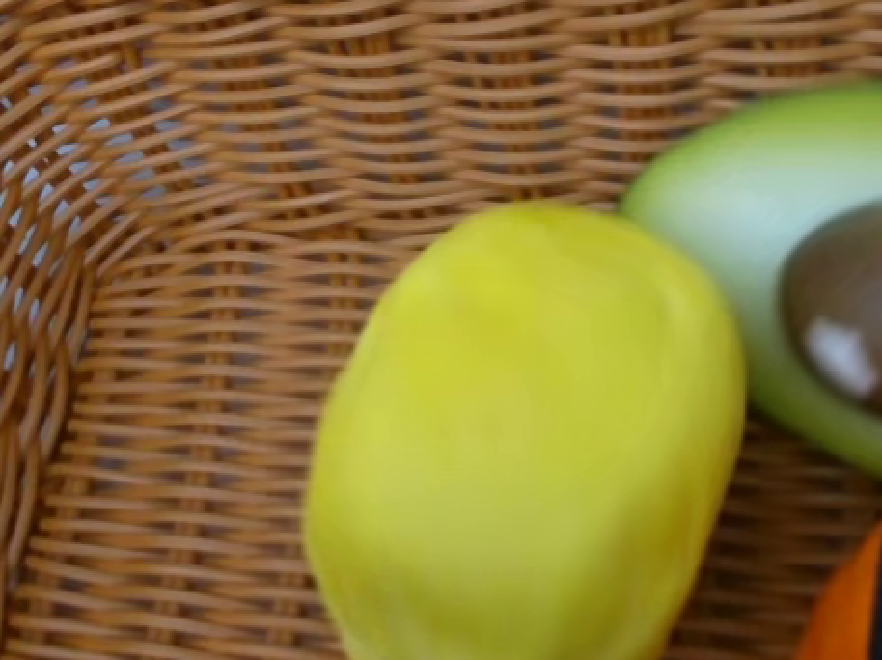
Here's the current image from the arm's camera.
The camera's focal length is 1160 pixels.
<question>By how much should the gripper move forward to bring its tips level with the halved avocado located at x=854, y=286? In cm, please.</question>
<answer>5.8</answer>
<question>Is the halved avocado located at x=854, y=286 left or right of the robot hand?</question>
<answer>right</answer>
